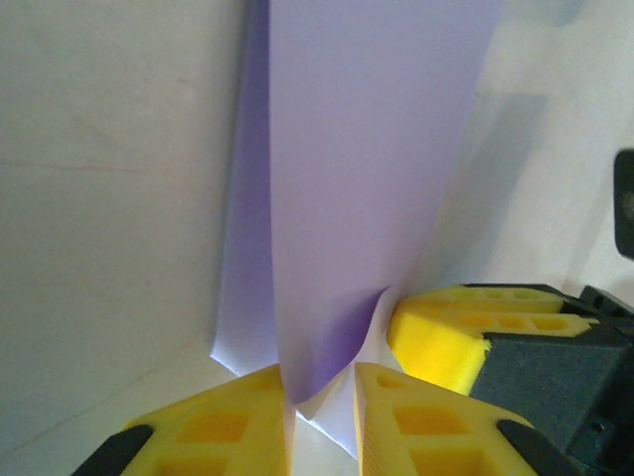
1. What's the camera's distance to point (456, 178), in centimetres?
15.7 centimeters
2. What's the camera's distance to point (136, 317), in centimetres?
7.4 centimeters
3. What's the camera's distance to point (233, 250), in centimetres?
8.4 centimeters
4. What's the camera's distance to point (422, 148), in centimetres?
12.3 centimeters
5. What's the camera's distance to point (328, 140), in centimetres?
8.9 centimeters
6. What's the camera's distance to point (514, 379), in centimetres?
11.4 centimeters
7. Please report the distance between the lens and point (158, 289). Give it in centimetres.
7.5 centimeters
8. Give the 3D distance separating point (456, 178) and point (514, 379). Give it in centimetres.
7.8 centimeters
